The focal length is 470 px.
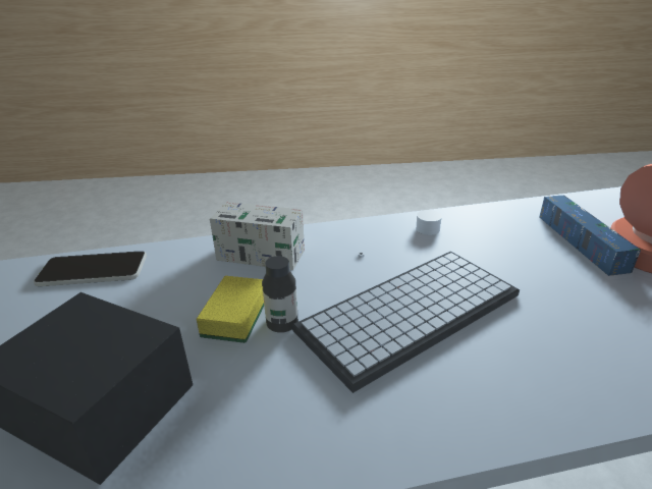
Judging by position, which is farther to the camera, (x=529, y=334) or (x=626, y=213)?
(x=626, y=213)

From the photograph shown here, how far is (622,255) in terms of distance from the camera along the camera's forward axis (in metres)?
0.70

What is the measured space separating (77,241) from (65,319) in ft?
7.06

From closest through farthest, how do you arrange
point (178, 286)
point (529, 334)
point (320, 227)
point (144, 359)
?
point (144, 359), point (529, 334), point (178, 286), point (320, 227)

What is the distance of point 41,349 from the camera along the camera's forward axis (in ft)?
1.56

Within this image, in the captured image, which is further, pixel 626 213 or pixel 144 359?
pixel 626 213

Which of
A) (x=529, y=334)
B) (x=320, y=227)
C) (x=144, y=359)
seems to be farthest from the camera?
(x=320, y=227)

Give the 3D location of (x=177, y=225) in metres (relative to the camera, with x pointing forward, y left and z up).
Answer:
(2.550, 0.802, 0.102)

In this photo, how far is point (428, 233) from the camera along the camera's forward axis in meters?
0.83

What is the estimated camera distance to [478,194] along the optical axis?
2.81m

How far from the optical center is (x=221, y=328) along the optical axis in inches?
23.57

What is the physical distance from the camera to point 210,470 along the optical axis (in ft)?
1.50

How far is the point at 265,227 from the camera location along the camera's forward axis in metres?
0.71

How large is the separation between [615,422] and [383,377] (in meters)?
0.24

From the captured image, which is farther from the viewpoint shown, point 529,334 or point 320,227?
point 320,227

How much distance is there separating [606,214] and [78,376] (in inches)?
35.23

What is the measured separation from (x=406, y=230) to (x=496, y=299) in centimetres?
23.6

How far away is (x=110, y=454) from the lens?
0.45 metres

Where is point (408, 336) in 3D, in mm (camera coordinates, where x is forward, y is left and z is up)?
(590, -103, -115)

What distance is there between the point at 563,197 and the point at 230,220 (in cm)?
59.2

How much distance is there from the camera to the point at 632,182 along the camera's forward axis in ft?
2.33

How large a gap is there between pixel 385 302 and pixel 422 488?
254mm

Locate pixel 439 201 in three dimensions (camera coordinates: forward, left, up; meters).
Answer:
(2.743, -0.661, 0.252)
